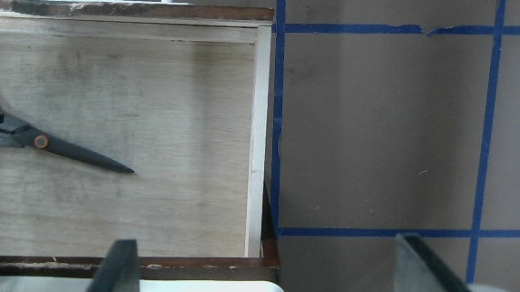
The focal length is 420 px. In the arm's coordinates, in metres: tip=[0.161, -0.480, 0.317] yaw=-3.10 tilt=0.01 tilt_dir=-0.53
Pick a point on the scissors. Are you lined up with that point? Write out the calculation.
Scissors: pixel (15, 132)
Where the gripper would land: (251, 147)
Offset right in the image ≈ -0.197 m
Offset up in the image ≈ 0.010 m
Image right, in the arm's axes = (cos(yaw), sin(yaw)) = (cos(-3.10), sin(-3.10)) = (-0.999, -0.042)
Image up, in the arm's axes = (-sin(yaw), cos(yaw)) = (0.042, -0.999)
Move = offset right × image right + offset up × image up = -0.197 × (-0.999, -0.042) + 0.010 × (0.042, -0.999) = (0.197, -0.002) m
Target = tip + move = (0.161, -0.480) + (0.197, -0.002) = (0.358, -0.482) m
Distance to move = √(0.197² + (-0.002)²) = 0.197 m
Lined up (within 0.02 m)? 0.197 ≥ 0.02, so no
